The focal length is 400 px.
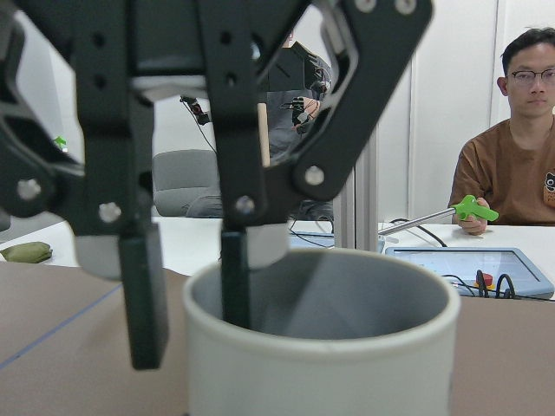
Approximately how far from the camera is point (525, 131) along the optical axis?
1.309m

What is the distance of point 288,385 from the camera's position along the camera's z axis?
0.310ft

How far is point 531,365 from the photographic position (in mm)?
427

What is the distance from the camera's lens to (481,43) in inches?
84.39

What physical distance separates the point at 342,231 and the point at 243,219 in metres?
0.478

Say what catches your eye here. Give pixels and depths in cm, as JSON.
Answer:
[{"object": "seated operator", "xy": [519, 165], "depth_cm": 132.4}]

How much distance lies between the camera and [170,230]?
135.4 centimetres

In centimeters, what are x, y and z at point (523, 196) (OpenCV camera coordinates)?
(80.8, -3.4, 132.2)

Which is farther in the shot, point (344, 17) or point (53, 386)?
point (53, 386)

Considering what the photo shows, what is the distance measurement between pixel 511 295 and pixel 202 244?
0.816m

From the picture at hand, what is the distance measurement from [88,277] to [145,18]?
726 mm

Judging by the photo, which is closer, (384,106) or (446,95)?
(384,106)

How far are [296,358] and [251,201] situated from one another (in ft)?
0.137

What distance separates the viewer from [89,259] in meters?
0.110

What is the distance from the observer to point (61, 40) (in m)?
0.094

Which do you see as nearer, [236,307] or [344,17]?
[344,17]

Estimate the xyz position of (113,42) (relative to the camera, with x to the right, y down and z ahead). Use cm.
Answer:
(-3.9, -3.9, 9.4)

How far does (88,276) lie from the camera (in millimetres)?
731
